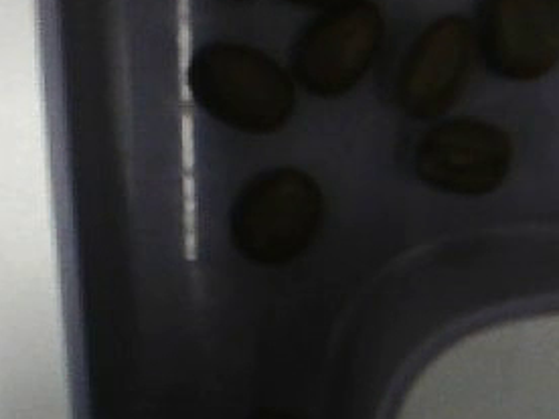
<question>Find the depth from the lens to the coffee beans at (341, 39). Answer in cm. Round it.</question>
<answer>I'd estimate 12 cm.</answer>
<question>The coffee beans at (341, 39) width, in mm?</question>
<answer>Roughly 12 mm.</answer>
